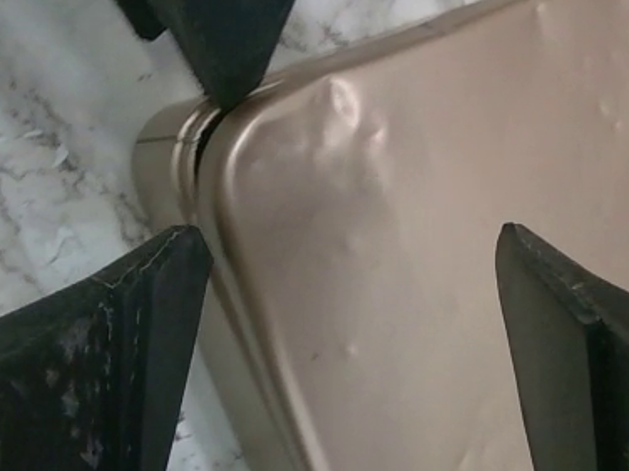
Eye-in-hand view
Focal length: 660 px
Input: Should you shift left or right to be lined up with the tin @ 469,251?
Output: right
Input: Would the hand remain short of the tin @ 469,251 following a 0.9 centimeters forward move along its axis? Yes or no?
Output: yes
